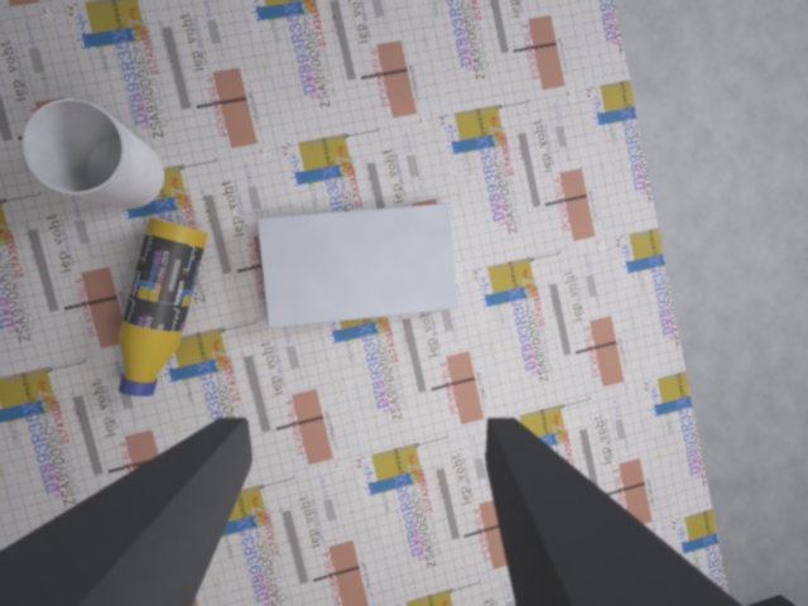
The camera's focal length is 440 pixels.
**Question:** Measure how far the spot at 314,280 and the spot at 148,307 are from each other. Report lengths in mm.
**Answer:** 146 mm

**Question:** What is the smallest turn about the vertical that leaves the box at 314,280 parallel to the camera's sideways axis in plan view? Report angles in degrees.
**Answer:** 6 degrees

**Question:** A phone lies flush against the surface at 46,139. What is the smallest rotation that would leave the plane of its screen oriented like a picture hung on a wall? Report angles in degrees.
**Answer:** 2 degrees

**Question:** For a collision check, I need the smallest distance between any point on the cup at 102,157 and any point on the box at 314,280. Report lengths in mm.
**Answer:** 101 mm

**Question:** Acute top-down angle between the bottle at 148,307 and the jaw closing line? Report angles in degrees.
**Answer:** 75 degrees

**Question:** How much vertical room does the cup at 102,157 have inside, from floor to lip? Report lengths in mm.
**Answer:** 75 mm

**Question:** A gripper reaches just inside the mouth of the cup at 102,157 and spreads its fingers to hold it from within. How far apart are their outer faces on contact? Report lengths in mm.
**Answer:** 71 mm

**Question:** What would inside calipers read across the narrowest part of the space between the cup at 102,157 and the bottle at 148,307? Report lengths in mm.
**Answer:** 22 mm

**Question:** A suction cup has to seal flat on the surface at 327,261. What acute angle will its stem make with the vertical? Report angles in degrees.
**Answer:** 0 degrees

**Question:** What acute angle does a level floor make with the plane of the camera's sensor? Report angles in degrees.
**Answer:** 7 degrees

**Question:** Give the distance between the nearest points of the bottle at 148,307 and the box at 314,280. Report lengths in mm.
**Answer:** 48 mm

